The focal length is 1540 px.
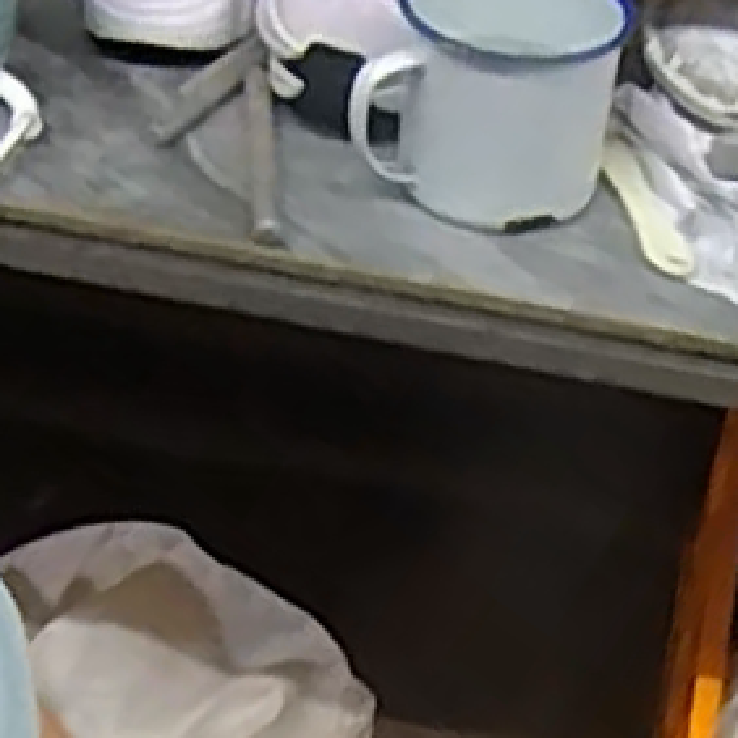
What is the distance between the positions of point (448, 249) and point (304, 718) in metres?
0.703

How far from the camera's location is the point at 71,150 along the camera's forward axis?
2.564 feet

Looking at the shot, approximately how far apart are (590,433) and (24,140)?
0.825 metres

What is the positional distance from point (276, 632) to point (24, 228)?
68.3cm

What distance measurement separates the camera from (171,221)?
74.5cm

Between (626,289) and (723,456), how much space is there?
57.8cm

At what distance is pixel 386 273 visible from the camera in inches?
28.43

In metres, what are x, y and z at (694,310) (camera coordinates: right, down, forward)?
(0.150, -0.027, 0.706)

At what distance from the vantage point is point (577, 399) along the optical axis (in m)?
1.488

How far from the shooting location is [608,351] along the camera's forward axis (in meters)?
0.706

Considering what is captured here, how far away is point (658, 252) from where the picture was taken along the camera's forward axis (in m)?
0.739

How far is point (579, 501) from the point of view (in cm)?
149.9

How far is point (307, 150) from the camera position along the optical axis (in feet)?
2.605

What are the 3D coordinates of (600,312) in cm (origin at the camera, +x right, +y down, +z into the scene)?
(10.7, -2.6, 70.6)

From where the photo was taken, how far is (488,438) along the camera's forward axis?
4.974ft

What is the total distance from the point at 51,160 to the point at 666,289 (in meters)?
0.305

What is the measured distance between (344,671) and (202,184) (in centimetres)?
68.6

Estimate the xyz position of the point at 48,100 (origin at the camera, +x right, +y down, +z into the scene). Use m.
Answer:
(-0.164, -0.137, 0.817)
